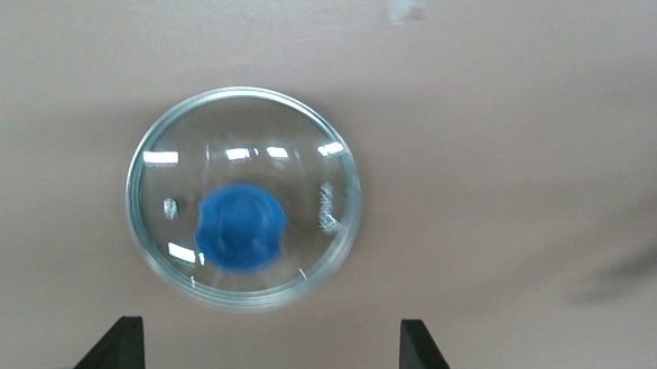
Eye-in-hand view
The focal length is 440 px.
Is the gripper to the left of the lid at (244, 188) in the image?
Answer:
nope
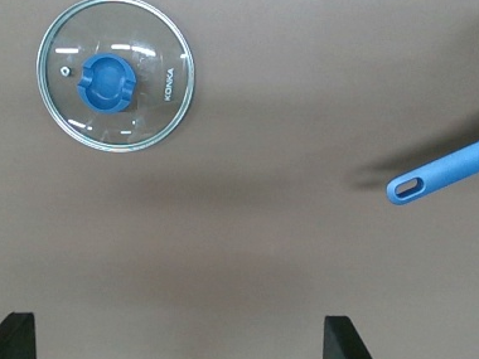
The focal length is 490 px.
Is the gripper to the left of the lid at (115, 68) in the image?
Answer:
nope
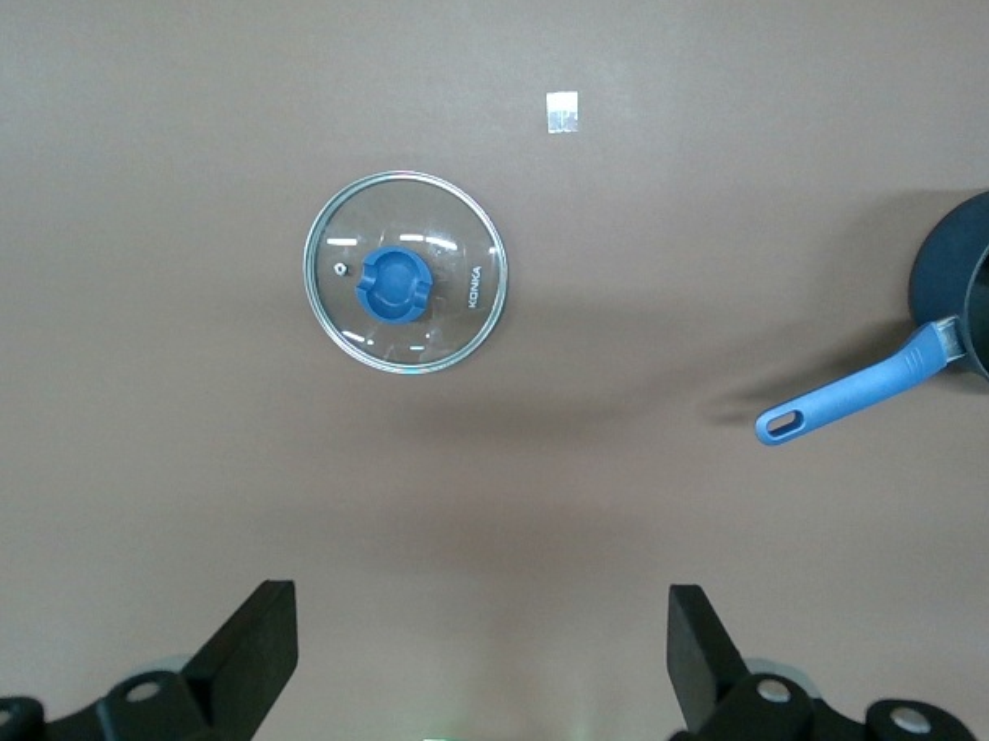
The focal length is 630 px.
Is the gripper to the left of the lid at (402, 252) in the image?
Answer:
nope
